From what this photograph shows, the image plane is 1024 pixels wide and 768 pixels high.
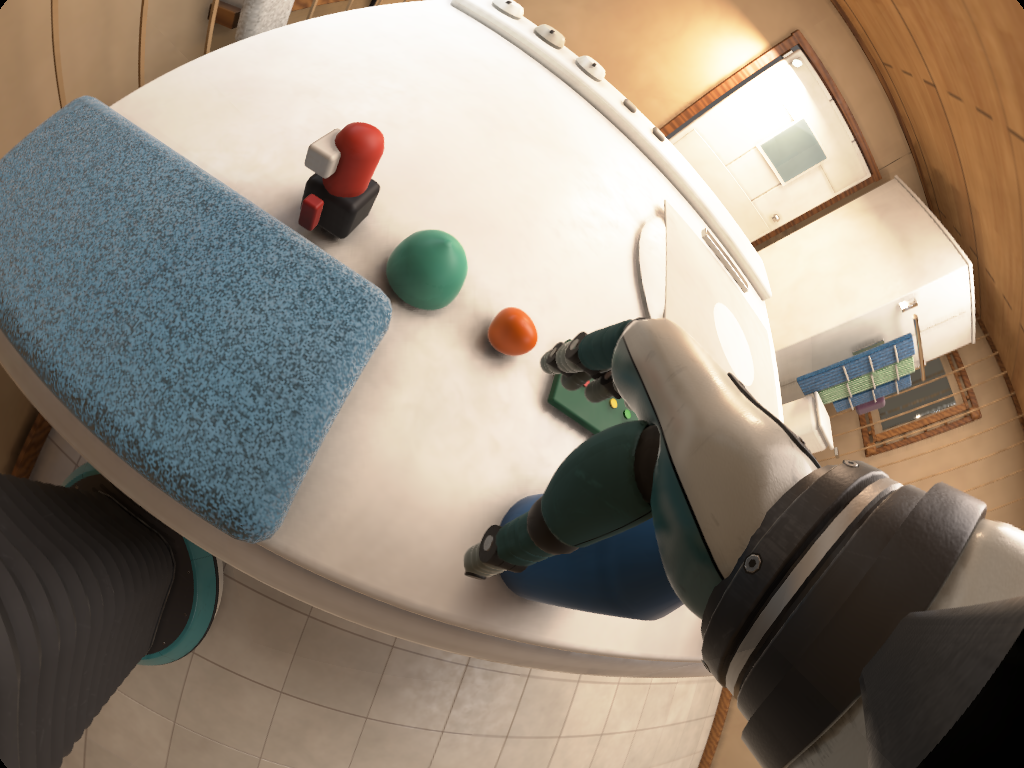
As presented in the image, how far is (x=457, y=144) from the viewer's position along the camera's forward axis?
18.86 inches

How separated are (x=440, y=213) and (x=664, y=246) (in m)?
0.495

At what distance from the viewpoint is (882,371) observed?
1520 millimetres

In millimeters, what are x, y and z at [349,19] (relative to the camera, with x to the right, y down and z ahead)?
(-313, -701, 447)

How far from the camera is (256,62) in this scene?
31.5cm

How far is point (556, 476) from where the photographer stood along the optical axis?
0.372 ft

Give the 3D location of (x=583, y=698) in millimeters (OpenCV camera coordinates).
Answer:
(329, 1448, 1323)

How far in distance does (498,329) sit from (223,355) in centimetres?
24.8

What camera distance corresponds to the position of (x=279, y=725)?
27.39 inches

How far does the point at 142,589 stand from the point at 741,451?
2.818ft

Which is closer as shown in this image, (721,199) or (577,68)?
(577,68)

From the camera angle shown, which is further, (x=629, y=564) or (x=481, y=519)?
(x=481, y=519)

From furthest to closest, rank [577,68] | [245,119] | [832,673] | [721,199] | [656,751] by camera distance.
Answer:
[721,199]
[656,751]
[577,68]
[245,119]
[832,673]

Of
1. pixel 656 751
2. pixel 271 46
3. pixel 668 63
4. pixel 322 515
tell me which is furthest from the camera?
pixel 668 63

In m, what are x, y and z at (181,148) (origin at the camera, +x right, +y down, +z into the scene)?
(-0.352, -0.251, 0.242)

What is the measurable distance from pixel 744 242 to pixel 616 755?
250.7 centimetres

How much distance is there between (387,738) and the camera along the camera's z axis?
862mm

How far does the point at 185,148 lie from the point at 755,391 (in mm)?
1097

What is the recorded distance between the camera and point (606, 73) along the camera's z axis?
201.8 cm

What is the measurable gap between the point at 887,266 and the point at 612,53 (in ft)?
7.487

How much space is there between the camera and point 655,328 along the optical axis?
12.2cm

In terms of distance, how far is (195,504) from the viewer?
166 millimetres

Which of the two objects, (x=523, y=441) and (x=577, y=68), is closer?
(x=523, y=441)
